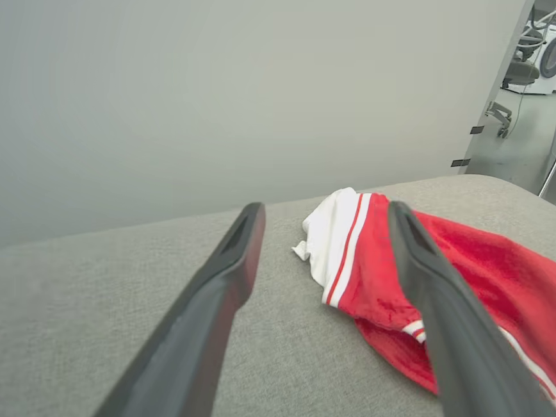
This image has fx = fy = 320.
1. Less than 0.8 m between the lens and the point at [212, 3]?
Yes
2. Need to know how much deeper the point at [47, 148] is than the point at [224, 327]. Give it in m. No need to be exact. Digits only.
0.43
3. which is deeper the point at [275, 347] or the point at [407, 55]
point at [407, 55]
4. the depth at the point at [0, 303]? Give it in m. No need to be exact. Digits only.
0.27
